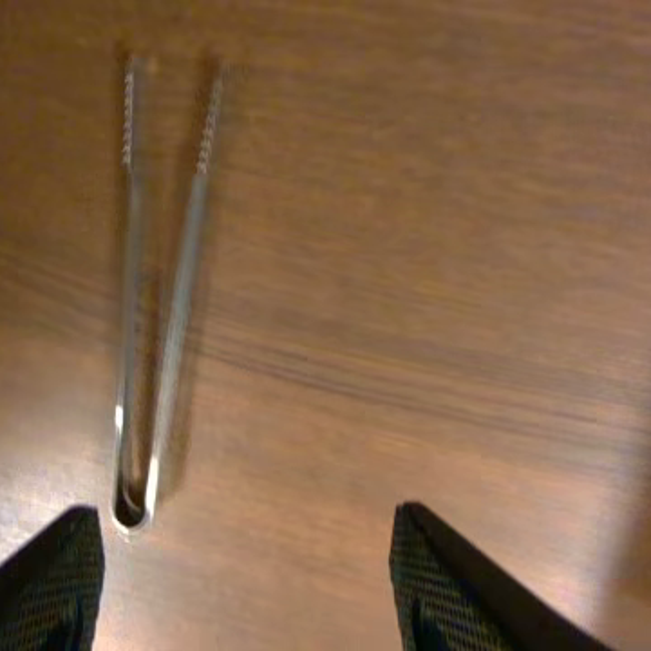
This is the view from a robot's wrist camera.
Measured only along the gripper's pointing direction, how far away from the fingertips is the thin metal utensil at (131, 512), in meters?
Still 0.167 m.
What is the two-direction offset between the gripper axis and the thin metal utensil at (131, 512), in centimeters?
The gripper should go 6.4 cm left and 15.5 cm down.
